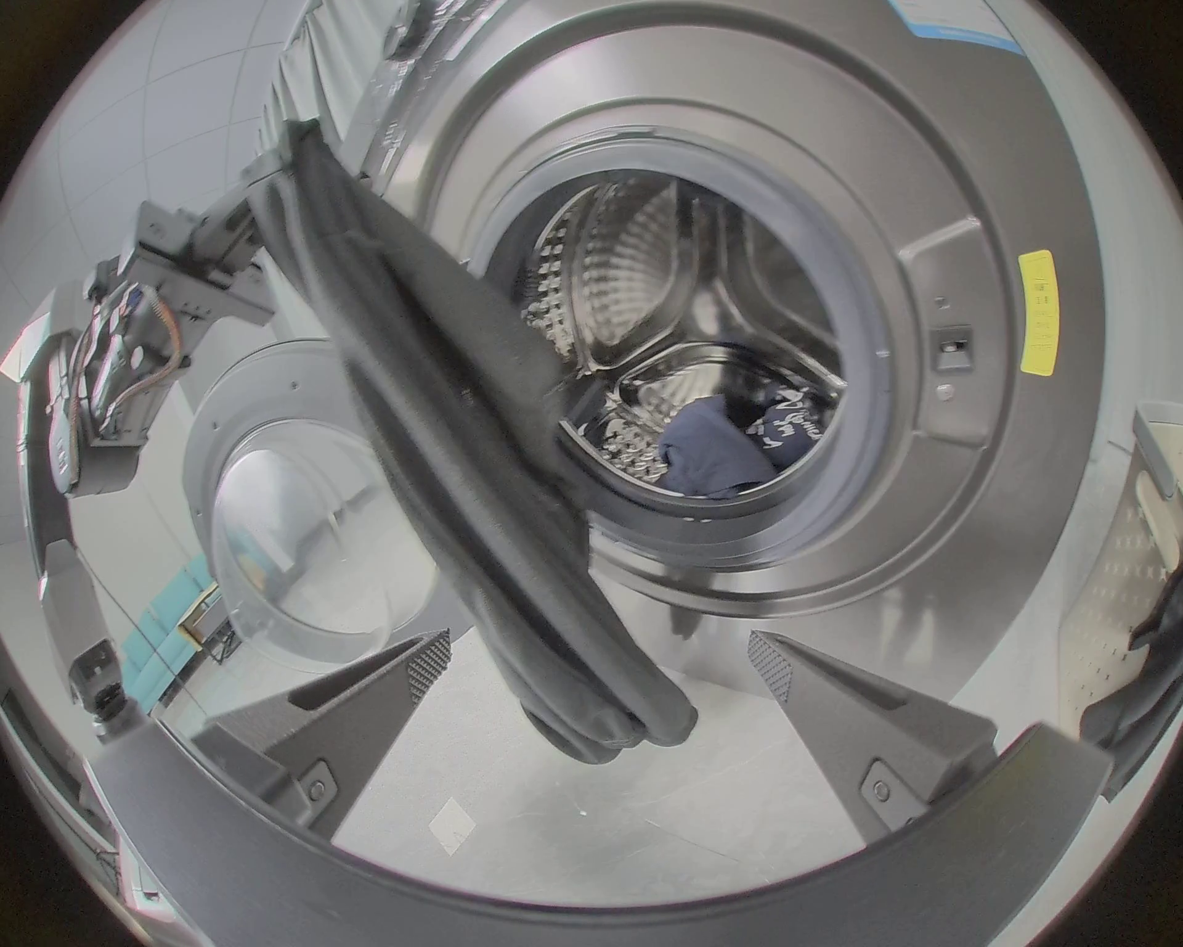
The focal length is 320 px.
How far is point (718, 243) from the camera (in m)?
0.342
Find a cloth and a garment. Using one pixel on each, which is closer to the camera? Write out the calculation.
Cloth: at (712, 462), depth: about 31.0 cm
Garment: at (790, 425), depth: about 39.8 cm
Depths: 31.0 < 39.8
Answer: cloth
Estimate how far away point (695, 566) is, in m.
0.286
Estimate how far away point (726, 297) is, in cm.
37.6
